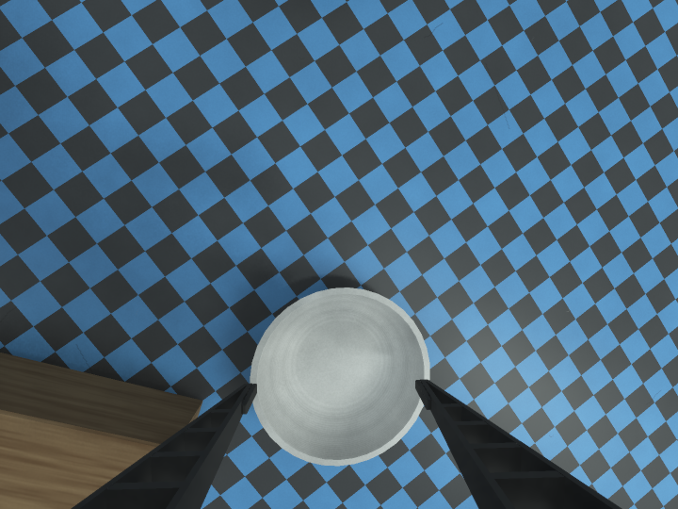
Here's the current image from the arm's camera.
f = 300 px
Estimate the distance from the camera to the bowl located at (339, 376).
(a) 4.3 centimeters
(b) 2.2 centimeters
(c) 16.2 centimeters
(d) 8.3 centimeters
c
Depth to the block located at (75, 431), please.
(a) 5.8 centimeters
(b) 11.6 centimeters
b
Find the real distance, not the image one, between the surface at (534, 128) and the surface at (247, 11).
(a) 1.7 centimeters
(b) 7.8 centimeters
(c) 3.6 centimeters
(d) 16.8 centimeters
d
in the picture how much farther away the surface at (551, 163) is than the surface at (247, 11)
(a) 2.4 centimeters
(b) 1.3 centimeters
(c) 0.7 centimeters
a
Estimate how far from the lens the surface at (213, 487) is.
(a) 8.4 centimeters
(b) 16.1 centimeters
b
Say whether the surface at (465, 37) sits closer to the lens than the surface at (32, 109) does.
(a) No
(b) Yes
a
distance from camera to the surface at (534, 128)?
(a) 31.1 centimeters
(b) 17.4 centimeters
b
Work out how far the surface at (13, 106) is from the camera's viewpoint.
(a) 1.9 centimeters
(b) 3.7 centimeters
(c) 7.3 centimeters
(d) 14.1 centimeters
d
